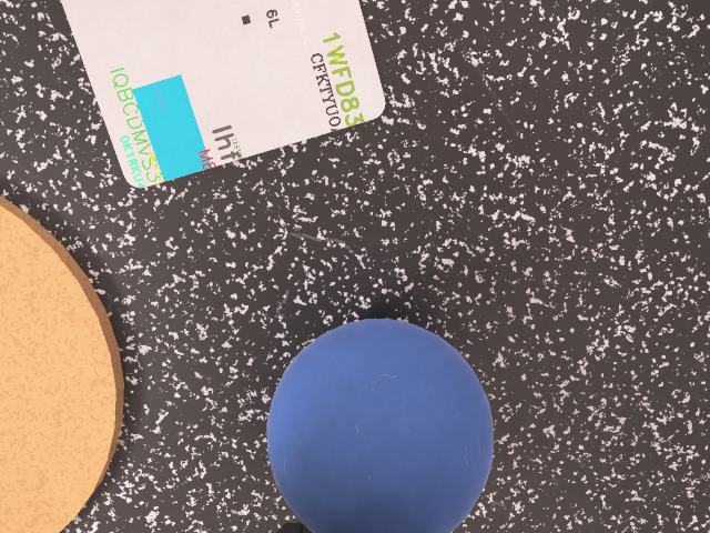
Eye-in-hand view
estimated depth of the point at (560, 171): 11 cm
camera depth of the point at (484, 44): 10 cm
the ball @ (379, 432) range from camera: 8 cm
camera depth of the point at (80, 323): 11 cm
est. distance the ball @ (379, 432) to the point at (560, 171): 6 cm
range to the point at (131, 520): 12 cm
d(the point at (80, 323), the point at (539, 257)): 10 cm
